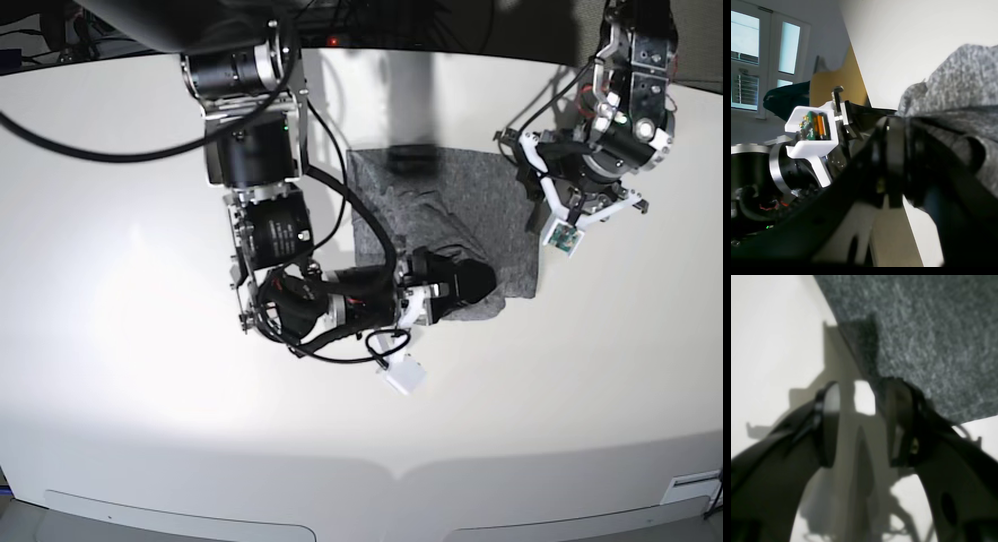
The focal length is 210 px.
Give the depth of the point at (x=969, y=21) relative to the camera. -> 25.2 centimeters
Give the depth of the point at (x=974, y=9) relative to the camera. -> 24.6 centimeters
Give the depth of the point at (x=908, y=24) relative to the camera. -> 39.3 centimeters
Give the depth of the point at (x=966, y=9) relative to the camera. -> 25.9 centimeters
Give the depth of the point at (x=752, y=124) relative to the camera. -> 257.5 centimeters
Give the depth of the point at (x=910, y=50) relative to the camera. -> 37.2 centimeters
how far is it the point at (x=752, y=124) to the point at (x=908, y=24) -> 252.6 centimeters
